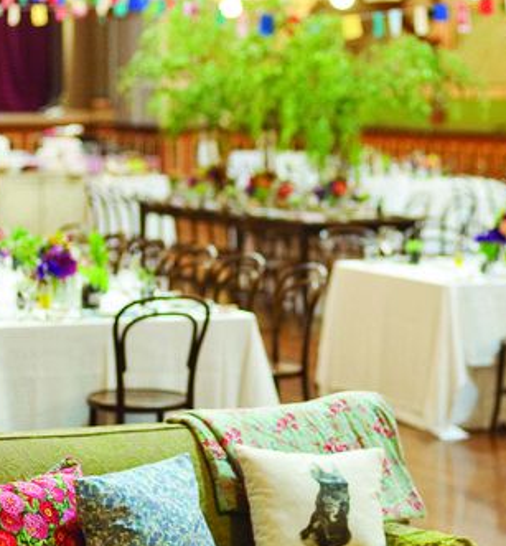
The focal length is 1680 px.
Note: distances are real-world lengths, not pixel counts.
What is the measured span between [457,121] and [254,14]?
472 centimetres

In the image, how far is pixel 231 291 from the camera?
1015 centimetres

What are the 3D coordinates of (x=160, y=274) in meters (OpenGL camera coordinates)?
(-0.46, -0.01, -8.44)

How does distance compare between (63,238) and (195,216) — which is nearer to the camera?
(63,238)

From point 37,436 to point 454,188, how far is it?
34.9 feet

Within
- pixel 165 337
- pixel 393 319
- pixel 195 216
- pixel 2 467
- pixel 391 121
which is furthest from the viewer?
pixel 391 121

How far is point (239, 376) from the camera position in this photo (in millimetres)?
6906

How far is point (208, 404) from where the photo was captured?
6.86 m

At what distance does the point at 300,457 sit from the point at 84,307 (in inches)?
112

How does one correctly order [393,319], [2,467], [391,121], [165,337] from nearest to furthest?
[2,467] → [165,337] → [393,319] → [391,121]

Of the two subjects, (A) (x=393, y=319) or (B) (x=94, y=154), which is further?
(B) (x=94, y=154)

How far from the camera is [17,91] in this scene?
22099 millimetres

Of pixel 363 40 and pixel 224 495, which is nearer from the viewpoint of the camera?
pixel 224 495

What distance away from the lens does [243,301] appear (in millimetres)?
11285

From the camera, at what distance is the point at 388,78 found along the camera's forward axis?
1241cm

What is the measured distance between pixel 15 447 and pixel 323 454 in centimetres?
79

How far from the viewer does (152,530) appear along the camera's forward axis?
3951mm

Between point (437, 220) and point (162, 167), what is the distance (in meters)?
6.05

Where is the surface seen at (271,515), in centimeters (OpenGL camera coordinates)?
(4, -60, -418)

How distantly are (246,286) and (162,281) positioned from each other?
4.45 metres

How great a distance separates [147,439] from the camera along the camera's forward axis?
4.34 metres

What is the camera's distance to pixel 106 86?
2239 cm

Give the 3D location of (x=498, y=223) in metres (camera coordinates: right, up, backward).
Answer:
(1.21, 0.24, -8.27)
